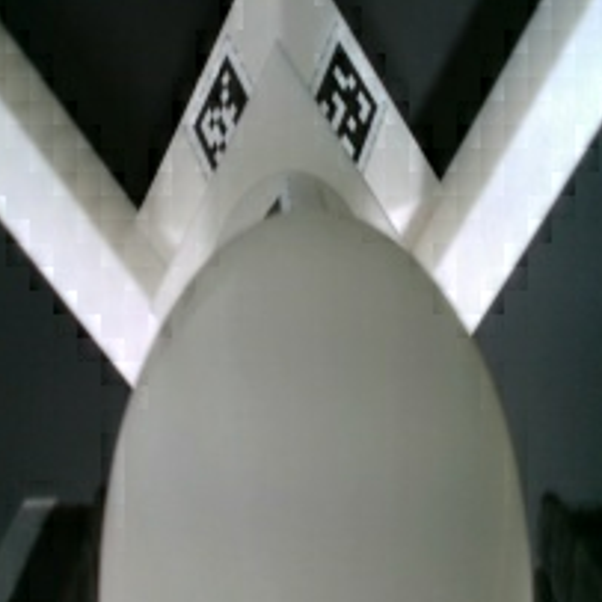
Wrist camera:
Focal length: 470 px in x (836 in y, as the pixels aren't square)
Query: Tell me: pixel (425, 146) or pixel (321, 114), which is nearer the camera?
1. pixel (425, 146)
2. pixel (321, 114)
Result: 2
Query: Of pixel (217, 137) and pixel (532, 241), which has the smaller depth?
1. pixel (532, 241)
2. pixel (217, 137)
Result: 2
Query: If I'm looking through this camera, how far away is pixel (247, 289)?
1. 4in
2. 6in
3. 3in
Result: 3
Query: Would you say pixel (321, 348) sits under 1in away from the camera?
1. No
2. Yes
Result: 1
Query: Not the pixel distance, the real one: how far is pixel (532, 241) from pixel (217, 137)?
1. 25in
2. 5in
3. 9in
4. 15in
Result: 2
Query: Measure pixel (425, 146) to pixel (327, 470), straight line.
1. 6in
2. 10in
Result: 1
